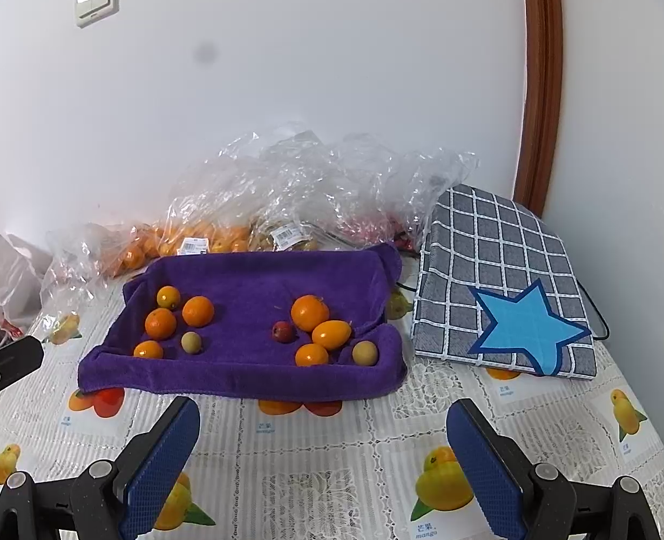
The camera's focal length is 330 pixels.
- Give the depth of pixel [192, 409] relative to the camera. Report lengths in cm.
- 10.1 centimeters or so.
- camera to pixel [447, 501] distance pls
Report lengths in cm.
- The camera is 20.8 centimeters from pixel [447, 501].
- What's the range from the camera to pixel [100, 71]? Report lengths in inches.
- It's about 16.5 inches away.
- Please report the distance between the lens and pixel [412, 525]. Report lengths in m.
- Somewhere near 0.196 meters.
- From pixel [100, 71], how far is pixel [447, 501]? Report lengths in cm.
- The distance is about 79.2 centimeters.
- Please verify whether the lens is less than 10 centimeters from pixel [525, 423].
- No
